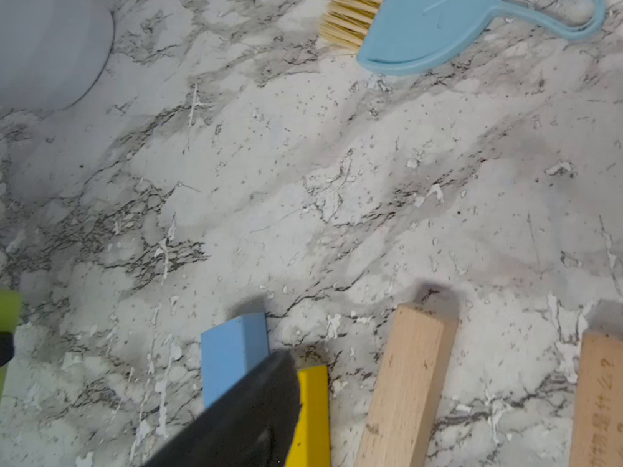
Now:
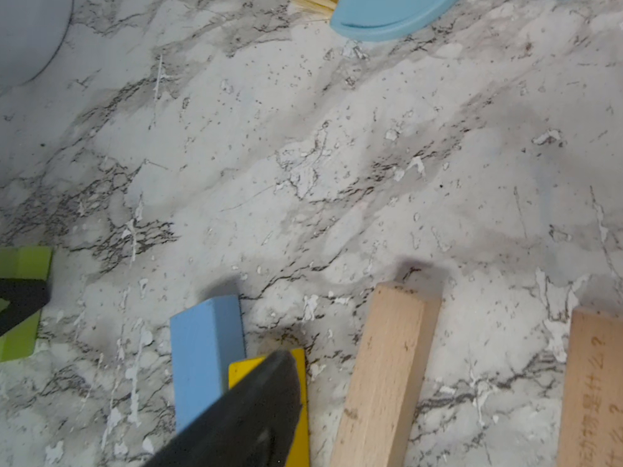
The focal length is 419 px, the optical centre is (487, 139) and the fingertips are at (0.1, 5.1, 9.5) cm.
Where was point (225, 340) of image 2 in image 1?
[253, 356]
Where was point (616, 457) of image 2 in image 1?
out of view
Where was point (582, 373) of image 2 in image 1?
[591, 393]
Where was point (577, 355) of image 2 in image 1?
[587, 376]
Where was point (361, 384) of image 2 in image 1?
[382, 400]
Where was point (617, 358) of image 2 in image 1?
out of view
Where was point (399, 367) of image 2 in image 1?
[419, 384]
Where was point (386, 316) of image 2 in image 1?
[407, 336]
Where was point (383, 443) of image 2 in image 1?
[403, 458]
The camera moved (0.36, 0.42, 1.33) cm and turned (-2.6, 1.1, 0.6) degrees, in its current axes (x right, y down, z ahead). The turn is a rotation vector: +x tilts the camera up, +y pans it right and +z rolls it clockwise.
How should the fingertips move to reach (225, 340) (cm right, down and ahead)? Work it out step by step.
In image 1: (253, 356)
Lens distortion: small
Without the rotation = (253, 356) rotated by (2.6, -1.1, -0.6) degrees = (250, 337)
Shift in x = 250 − 225 = 25 px
Pixels from centre = 250 − 487 = -237 px
Depth = (focal length × move right − pixels from centre × move ahead) ÷ shift = (419 × 0.36 − (-237) × 1.33) ÷ 25 = (150.84 − (-315.21)) ÷ 25 = 466.05 ÷ 25 = 18.6 cm
Right of the camera ≈ -11.7 cm
Down from the camera ≈ 8.4 cm
From the fingertips = (right, down, depth) − fingertips = (-11.7, 8.4, 18.6) − (0.1, 5.1, 9.5) = (-11.8, 3.3, 9.1) cm
Between the fingers? no
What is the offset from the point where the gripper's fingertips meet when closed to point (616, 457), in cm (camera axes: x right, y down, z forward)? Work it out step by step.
In image 1: out of view, so can't triangulate
Depth ≈ 13.2 cm
Right of the camera ≈ 4.0 cm
Down from the camera ≈ 9.4 cm
From the fingertips = (right, down, depth) − fingertips = (4.0, 9.4, 13.2) − (0.1, 5.1, 9.5) = (3.9, 4.3, 3.7) cm
Between the fingers? no
